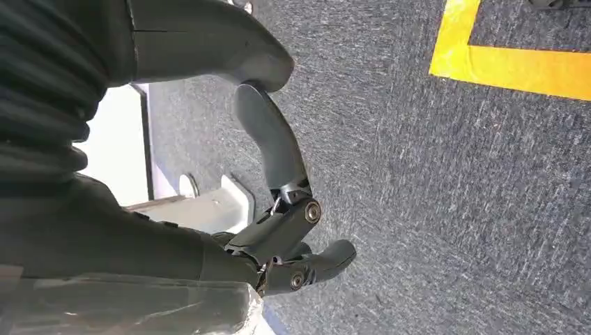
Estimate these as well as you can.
quick q: the spot at [351, 201] under 40 in from the cam?
Answer: yes
quick q: the spot at [237, 129] under 20 in from the cam?
Answer: no
quick q: the spot at [573, 104] under 9 in from the cam?
Answer: no
quick q: the spot at [369, 236] under 70 in from the cam?
Answer: yes
quick q: the spot at [405, 98] under 50 in from the cam?
Answer: yes
quick q: the spot at [495, 23] under 40 in from the cam?
Answer: yes
Find the distance between the spot at [548, 34] and the camera. (Unit: inches) Leave out the unit.
Answer: 16.8
How far off is the spot at [351, 201] from the spot at [495, 23]? (Unit: inches) Leave out the unit.
Answer: 18.6
